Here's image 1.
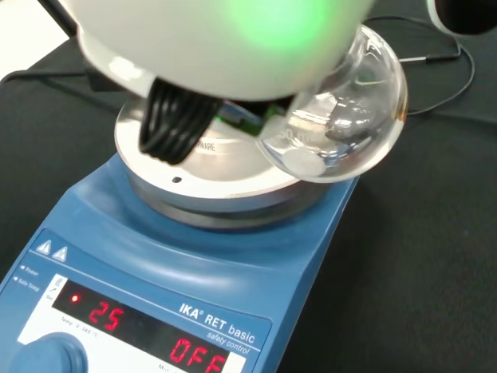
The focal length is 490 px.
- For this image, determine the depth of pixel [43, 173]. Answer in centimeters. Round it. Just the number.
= 41
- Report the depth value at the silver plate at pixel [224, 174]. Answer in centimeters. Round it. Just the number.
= 26
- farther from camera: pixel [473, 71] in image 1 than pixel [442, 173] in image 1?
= yep
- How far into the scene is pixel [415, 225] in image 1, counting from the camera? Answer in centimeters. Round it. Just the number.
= 34
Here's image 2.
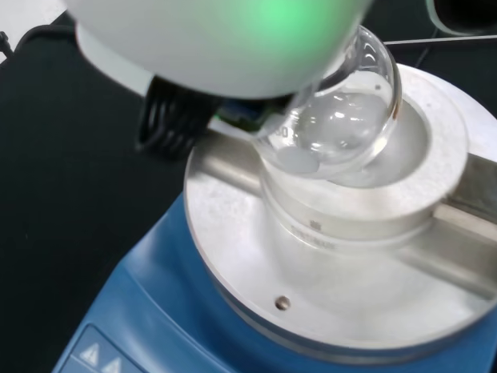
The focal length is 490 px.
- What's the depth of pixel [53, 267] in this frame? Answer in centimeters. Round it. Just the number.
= 29
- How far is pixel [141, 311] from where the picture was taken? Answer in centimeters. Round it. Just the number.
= 21
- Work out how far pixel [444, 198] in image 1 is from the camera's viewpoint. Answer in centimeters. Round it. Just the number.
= 36
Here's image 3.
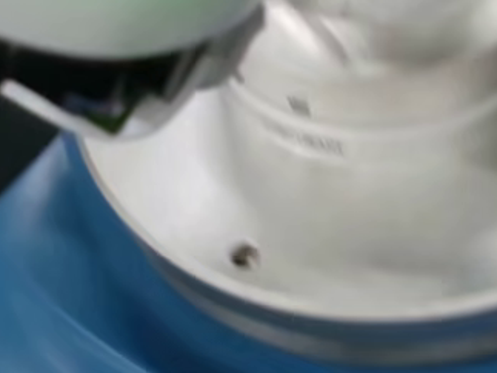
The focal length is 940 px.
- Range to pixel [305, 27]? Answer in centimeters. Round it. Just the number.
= 17
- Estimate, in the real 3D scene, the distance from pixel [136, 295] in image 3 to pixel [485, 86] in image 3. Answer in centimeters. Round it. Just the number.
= 9
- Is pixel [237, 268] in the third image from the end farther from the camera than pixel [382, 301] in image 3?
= yep
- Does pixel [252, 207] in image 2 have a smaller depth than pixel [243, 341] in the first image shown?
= yep
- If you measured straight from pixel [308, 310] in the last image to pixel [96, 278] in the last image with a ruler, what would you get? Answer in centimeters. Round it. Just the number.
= 7
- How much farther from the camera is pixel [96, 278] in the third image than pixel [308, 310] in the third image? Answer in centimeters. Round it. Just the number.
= 5
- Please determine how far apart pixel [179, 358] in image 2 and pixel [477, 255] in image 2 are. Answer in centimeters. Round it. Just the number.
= 12
